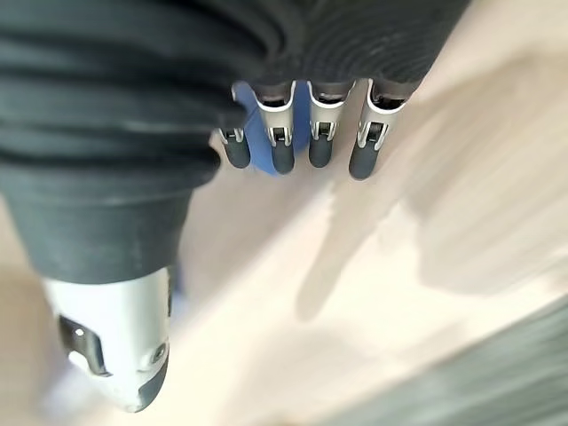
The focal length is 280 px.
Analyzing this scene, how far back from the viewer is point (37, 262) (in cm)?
6.3

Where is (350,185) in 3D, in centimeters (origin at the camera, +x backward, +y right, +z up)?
(-15.0, 4.3, 2.2)

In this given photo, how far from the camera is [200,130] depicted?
0.06m

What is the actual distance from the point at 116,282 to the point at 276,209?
0.13m

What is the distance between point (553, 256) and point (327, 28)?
11.5 cm

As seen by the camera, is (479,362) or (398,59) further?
(479,362)

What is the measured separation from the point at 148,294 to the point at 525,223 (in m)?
0.13

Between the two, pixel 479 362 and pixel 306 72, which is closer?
pixel 306 72

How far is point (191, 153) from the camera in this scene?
0.06 m

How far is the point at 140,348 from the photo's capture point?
0.08 m

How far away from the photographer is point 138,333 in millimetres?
76

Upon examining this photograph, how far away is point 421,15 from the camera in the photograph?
0.172 ft

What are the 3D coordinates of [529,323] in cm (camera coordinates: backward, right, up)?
(-10.7, 10.0, -3.8)

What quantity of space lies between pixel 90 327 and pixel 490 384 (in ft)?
0.48

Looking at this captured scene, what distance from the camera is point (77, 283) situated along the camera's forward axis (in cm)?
6.4

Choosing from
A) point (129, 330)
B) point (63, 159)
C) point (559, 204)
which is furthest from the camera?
point (559, 204)

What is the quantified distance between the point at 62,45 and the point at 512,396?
17.1 cm

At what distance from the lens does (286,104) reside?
11.7 cm

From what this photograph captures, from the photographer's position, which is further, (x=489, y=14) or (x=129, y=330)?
(x=489, y=14)

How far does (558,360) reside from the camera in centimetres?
10.2

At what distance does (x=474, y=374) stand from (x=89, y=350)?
0.472 ft

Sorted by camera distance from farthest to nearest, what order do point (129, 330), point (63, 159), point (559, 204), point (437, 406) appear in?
point (437, 406), point (559, 204), point (129, 330), point (63, 159)

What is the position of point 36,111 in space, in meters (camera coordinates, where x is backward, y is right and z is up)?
(-0.046, -0.038, 0.019)
